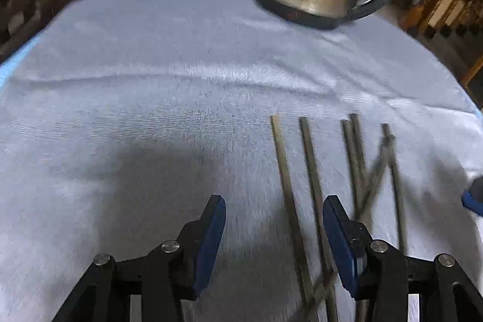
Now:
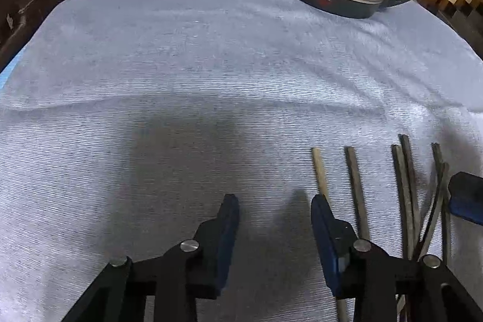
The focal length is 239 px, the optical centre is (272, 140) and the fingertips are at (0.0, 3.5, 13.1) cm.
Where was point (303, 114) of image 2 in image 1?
[266, 92]
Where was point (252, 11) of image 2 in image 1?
[232, 21]
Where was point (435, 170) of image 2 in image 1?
[384, 143]
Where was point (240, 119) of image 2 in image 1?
[217, 96]
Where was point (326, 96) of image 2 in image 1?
[286, 82]
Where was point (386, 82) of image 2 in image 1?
[340, 76]
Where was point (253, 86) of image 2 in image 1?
[229, 72]
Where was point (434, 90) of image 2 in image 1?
[388, 85]
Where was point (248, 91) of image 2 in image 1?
[225, 75]
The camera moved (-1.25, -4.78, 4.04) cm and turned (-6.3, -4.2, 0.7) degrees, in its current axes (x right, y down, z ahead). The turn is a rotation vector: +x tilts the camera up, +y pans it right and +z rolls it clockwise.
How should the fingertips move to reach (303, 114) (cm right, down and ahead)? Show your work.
Match in image 1: (266, 92)
Lens distortion: small
Corrected for the turn = (266, 92) rotated by (6.3, 4.2, -0.7) degrees = (283, 64)
Disparity in y = 64 − 114 = -50 px
Pixels from centre = 64 − 140 = -76 px
Depth = (focal length × move down − pixels from centre × move ahead) / disparity = (239 × (-4.78) − (-76) × 4.04) / (-50) = (-1142.42 − (-307.04)) / (-50) = -835.38 / (-50) = 16.7 cm
Right of the camera = (x − centre x) × depth / focal length = (303 − 272) × 16.7 / 239 = 2.2 cm
Down from the camera = (y − centre y) × depth / focal length = (114 − 140) × 16.7 / 239 = -1.8 cm
Offset = (right, down, depth) − fingertips = (2.2, -1.8, 16.7) − (0.0, 3.5, 13.1) = (2.2, -5.3, 3.6) cm
Between the fingers? no
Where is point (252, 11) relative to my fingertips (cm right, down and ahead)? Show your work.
Match in image 1: (232, 21)
Lens distortion: large, but it mostly cancels out here
Corrected for the turn = (232, 21) rotated by (6.3, 4.2, -0.7) degrees = (246, -12)
Disparity in y = -12 − 11 = -23 px
Pixels from centre = -12 − 140 = -152 px
Depth = (focal length × move down − pixels from centre × move ahead) / disparity = (239 × (-4.78) − (-152) × 4.04) / (-23) = (-1142.42 − (-614.08)) / (-23) = -528.34 / (-23) = 23.0 cm
Right of the camera ≈ -2.1 cm
Down from the camera ≈ -13.9 cm
Offset = (right, down, depth) − fingertips = (-2.1, -13.9, 23.0) − (0.0, 3.5, 13.1) = (-2.1, -17.4, 9.9) cm
Between the fingers? no
